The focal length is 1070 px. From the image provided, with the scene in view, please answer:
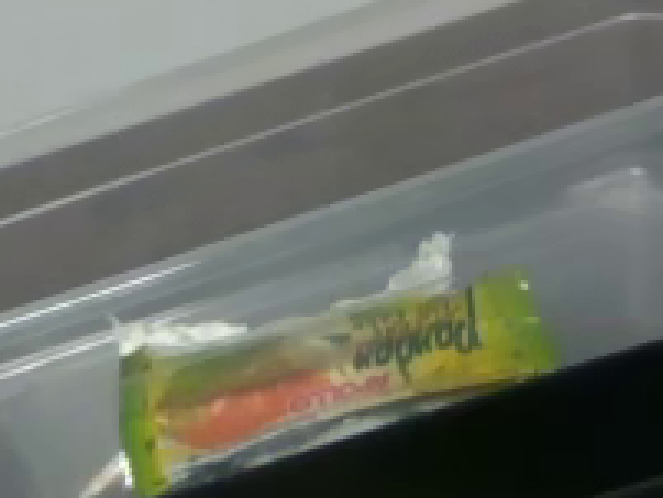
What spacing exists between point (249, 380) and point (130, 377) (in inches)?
1.62

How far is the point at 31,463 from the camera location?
12.60 inches

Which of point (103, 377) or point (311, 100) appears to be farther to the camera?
point (311, 100)

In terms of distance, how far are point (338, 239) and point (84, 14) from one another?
30.1 cm

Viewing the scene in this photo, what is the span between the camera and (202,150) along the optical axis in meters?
0.415

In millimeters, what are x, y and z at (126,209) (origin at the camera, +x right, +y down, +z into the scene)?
(-81, -16, 418)

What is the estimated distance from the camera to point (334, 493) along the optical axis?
12.05 inches

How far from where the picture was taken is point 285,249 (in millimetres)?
302

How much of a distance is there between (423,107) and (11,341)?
8.37 inches

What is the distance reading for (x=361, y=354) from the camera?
34.7cm

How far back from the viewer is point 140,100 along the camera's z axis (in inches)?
15.61

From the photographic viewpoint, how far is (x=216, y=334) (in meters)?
0.322

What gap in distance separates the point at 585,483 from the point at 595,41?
185mm

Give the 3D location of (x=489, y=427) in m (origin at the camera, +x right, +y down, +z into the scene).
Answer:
(0.042, 0.049, 0.310)

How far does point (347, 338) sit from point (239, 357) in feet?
0.116

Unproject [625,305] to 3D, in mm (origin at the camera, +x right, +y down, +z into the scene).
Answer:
(97, 20, 395)

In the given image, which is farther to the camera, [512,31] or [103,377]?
[512,31]

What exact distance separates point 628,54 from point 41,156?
22.8 cm

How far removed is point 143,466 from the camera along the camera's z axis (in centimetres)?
32.7

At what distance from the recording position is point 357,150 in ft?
1.428
